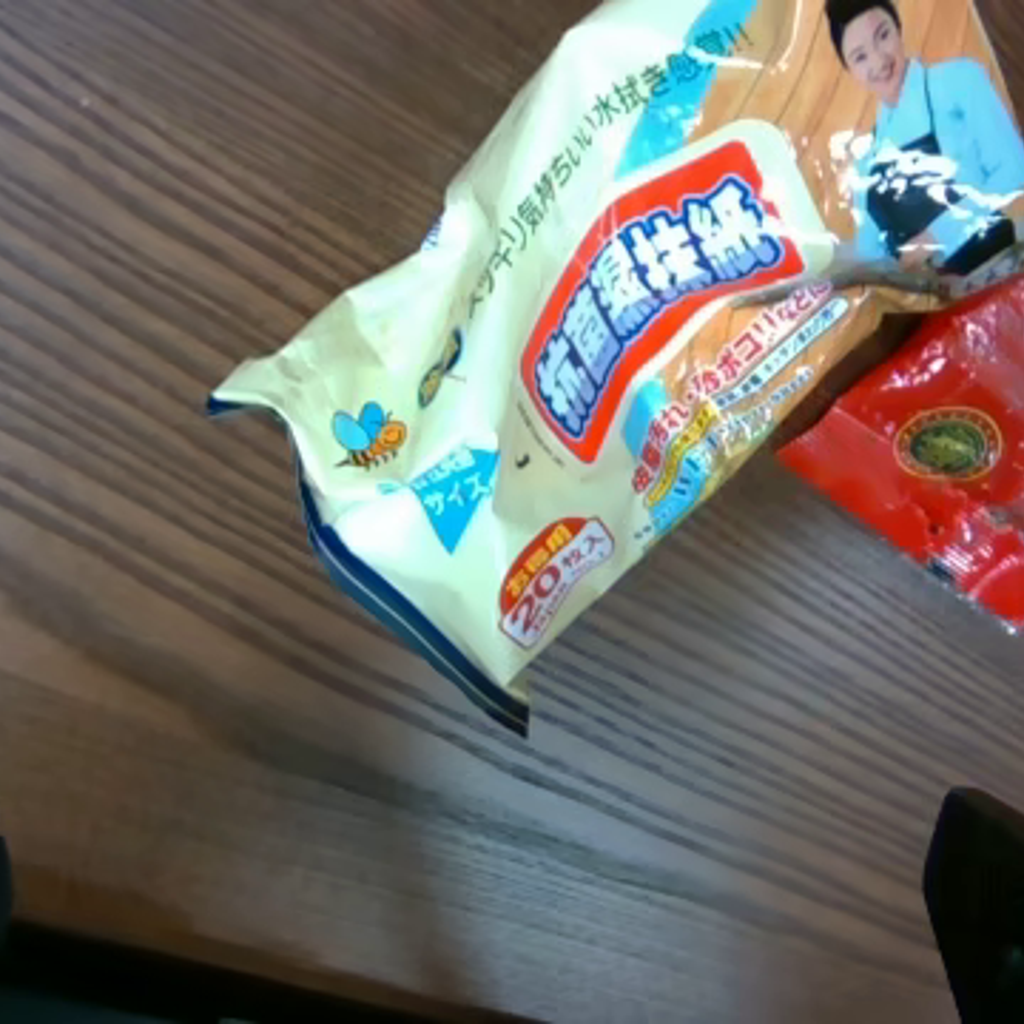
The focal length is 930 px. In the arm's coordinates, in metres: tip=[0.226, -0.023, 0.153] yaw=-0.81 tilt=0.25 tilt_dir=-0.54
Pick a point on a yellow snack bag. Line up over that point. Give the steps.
Yellow snack bag: pixel (746, 180)
Where the gripper would land: (332, 457)
Error right in the picture: about 0.097 m
Error up in the picture: about 0.058 m
Picture right, in the arm's axes = (cos(yaw), sin(yaw)) = (cos(-0.81), sin(-0.81)) = (0.689, -0.724)
Picture up, in the arm's axes = (-sin(yaw), cos(yaw)) = (0.724, 0.689)
Move = error right * picture right + error up * picture up = 0.097 * (0.689, -0.724) + 0.058 * (0.724, 0.689) = (0.109, -0.030) m
Goal = tip + move = (0.226, -0.023) + (0.109, -0.030) = (0.335, -0.053) m
Distance to move = sqrt(0.109^2 + (-0.030)^2) = 0.113 m
Lined up before the move (within 0.02 m)? 0.113 >= 0.02, so no
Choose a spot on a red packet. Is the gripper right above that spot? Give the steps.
Red packet: pixel (968, 442)
Where the gripper would land: (332, 457)
Error right in the picture: about 0.186 m
Error up in the picture: about -0.014 m
Picture right, in the arm's axes = (cos(yaw), sin(yaw)) = (cos(-0.81), sin(-0.81)) = (0.689, -0.724)
Picture up, in the arm's axes = (-sin(yaw), cos(yaw)) = (0.724, 0.689)
Move = error right * picture right + error up * picture up = 0.186 * (0.689, -0.724) + (-0.014) * (0.724, 0.689) = (0.118, -0.144) m
Goal = tip + move = (0.226, -0.023) + (0.118, -0.144) = (0.344, -0.167) m
Distance to move = sqrt(0.118^2 + (-0.144)^2) = 0.186 m
Lined up (within 0.02 m)? 0.186 >= 0.02, so no
